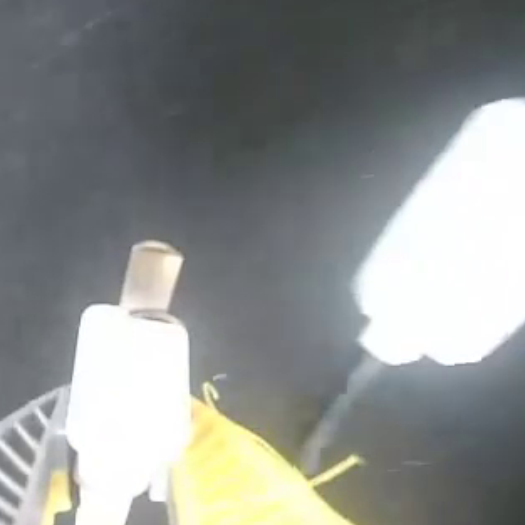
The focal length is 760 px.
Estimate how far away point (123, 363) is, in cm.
11.2
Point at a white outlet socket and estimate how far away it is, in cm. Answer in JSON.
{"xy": [497, 230], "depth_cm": 15.1}
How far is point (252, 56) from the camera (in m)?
0.164
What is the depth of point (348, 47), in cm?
16.1
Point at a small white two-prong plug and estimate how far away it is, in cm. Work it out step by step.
Position in the image: (129, 374)
Edge pixels: (69, 394), (189, 400)
Size in the image = sqrt((189 - 69)^2 + (400 - 394)^2) = 120 px
Physical size ≈ 1.8 cm
Depth = focal length * physical size / size in the image = 760 * 1.8 / 120 = 11.4 cm
